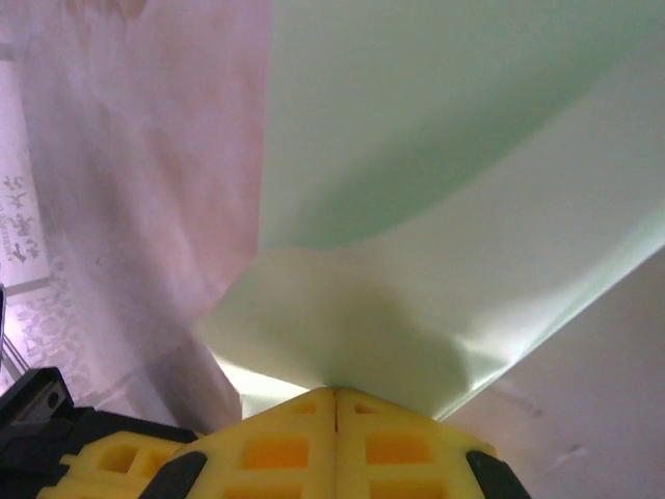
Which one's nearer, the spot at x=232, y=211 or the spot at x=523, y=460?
spot at x=523, y=460

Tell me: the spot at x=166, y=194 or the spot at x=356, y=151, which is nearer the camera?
spot at x=356, y=151

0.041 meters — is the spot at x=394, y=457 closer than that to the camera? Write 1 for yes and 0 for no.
0

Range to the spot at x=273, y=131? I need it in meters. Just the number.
0.087

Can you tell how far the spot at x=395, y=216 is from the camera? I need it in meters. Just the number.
0.073

